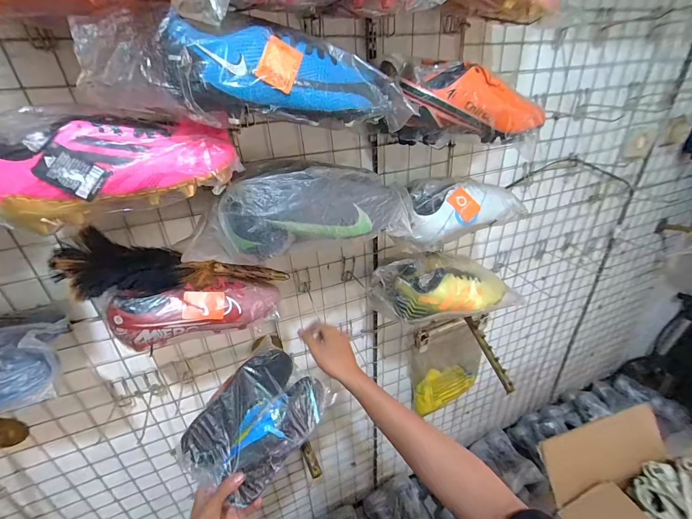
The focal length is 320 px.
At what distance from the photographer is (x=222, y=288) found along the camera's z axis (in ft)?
1.673

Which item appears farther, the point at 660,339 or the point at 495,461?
the point at 660,339

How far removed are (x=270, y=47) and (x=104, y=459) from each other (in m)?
0.904

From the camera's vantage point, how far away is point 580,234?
1033 millimetres

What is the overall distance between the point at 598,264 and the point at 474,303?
798mm

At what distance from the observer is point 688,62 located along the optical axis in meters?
0.928

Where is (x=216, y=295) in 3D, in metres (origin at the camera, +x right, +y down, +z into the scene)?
(-0.197, 0.055, 0.491)

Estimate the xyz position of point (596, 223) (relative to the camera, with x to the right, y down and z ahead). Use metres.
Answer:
(0.801, -0.115, 1.034)

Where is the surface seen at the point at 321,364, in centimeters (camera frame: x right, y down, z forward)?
(-3.6, 15.8, 48.4)

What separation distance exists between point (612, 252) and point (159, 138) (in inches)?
54.19

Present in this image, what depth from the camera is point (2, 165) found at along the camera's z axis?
31.1 cm

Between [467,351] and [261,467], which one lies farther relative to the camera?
[467,351]

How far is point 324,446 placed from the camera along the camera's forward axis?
1.002 metres

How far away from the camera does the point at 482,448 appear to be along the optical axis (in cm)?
133.6

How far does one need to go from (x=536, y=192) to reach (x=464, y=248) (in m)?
0.255

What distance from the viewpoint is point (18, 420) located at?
61.4cm

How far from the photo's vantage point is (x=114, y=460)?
0.740 meters

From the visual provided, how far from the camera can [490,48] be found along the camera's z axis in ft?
2.121

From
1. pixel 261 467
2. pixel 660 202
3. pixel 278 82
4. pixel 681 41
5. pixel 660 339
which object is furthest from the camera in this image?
pixel 660 339

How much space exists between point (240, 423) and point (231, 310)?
0.534 ft

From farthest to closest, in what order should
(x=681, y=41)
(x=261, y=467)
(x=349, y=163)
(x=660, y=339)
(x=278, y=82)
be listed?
(x=660, y=339) → (x=681, y=41) → (x=349, y=163) → (x=261, y=467) → (x=278, y=82)

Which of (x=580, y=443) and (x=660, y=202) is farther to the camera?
(x=660, y=202)

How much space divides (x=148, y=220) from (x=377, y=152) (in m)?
0.434
